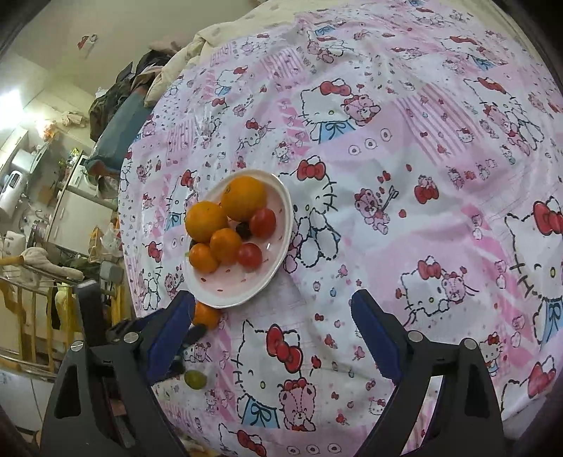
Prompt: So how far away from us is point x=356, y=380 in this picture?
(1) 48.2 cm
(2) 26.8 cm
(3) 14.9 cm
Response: 3

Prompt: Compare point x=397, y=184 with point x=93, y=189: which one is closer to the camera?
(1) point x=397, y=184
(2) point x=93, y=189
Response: 1

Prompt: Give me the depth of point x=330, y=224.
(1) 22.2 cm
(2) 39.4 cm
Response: 1

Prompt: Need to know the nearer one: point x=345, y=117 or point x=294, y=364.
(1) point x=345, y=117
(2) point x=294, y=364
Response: 2

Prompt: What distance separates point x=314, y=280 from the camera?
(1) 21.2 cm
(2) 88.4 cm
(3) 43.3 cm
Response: 1

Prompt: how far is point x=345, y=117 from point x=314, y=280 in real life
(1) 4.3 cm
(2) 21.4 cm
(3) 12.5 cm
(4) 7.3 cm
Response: 2

